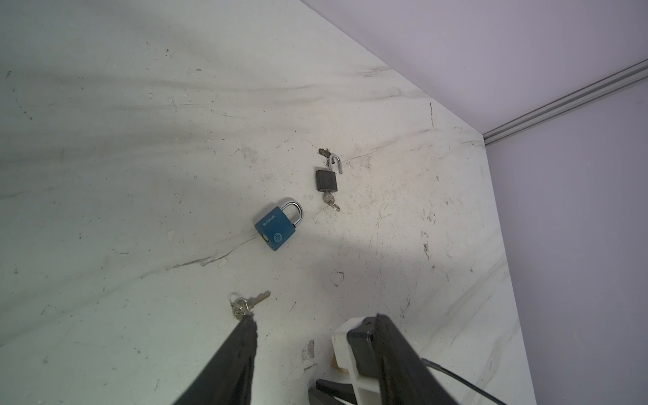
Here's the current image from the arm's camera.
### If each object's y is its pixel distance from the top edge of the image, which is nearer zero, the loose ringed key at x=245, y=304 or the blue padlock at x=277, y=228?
the blue padlock

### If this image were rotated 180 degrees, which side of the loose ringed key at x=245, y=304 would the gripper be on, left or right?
left

